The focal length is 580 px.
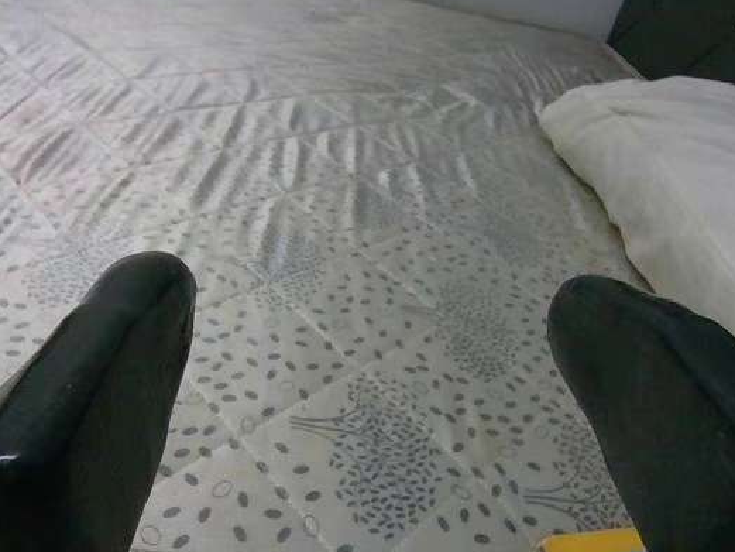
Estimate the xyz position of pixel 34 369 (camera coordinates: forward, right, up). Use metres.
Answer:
(0.064, -0.038, -0.011)

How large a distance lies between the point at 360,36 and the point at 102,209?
711 millimetres

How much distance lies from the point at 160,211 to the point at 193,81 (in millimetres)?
300

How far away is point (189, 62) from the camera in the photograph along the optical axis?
0.756 metres

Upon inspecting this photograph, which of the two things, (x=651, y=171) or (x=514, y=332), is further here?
(x=651, y=171)

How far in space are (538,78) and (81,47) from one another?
30.80 inches

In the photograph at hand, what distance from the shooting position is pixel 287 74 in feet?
2.631

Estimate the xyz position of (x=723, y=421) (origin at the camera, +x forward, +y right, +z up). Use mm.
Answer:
(66, 39, -16)

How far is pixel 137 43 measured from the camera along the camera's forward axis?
771 millimetres

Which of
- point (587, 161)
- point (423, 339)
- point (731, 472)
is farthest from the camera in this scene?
point (587, 161)

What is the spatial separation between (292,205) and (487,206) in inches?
8.79

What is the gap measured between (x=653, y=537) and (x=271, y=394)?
0.304 metres

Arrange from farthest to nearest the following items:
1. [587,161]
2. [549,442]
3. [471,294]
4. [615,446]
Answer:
[587,161]
[471,294]
[549,442]
[615,446]

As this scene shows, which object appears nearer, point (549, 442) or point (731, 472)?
point (731, 472)

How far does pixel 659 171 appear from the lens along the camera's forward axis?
0.567 m

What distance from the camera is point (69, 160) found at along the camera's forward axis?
0.515 meters

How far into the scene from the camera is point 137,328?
74 millimetres

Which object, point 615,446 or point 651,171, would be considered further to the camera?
point 651,171

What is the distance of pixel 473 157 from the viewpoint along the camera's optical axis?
0.729m

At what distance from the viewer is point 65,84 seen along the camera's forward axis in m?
0.630

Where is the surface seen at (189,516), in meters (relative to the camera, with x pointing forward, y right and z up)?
(0.295, -0.092, -0.123)

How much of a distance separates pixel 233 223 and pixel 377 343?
173 mm

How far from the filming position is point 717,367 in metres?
0.070
